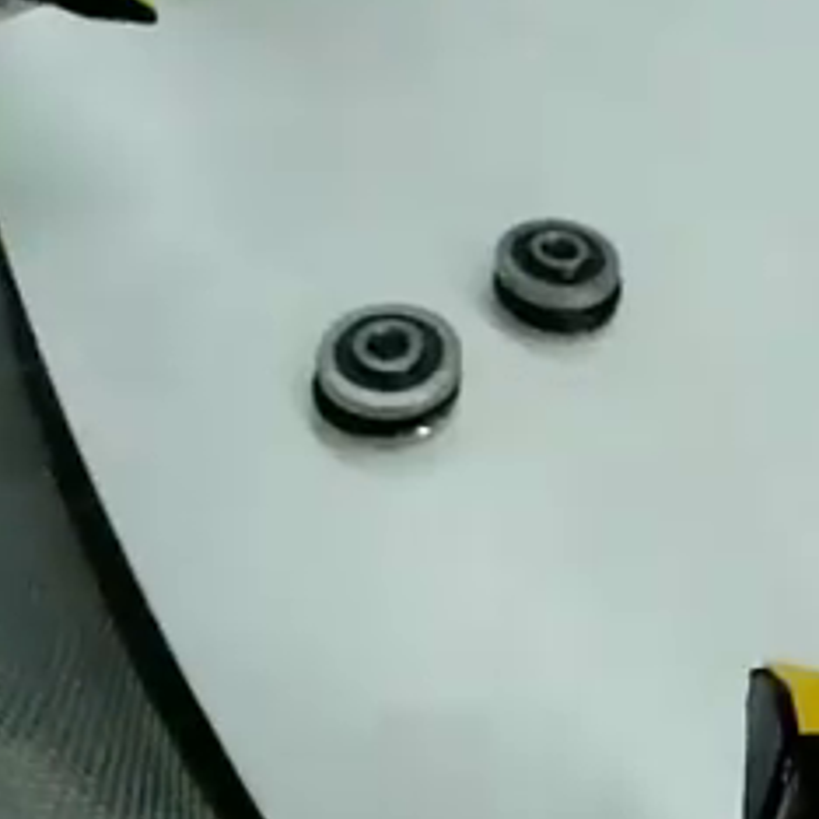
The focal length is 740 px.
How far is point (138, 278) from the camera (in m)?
0.26
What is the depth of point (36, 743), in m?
0.14
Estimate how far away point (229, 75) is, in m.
0.37
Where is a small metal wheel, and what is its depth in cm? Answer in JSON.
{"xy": [386, 365], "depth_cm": 20.3}
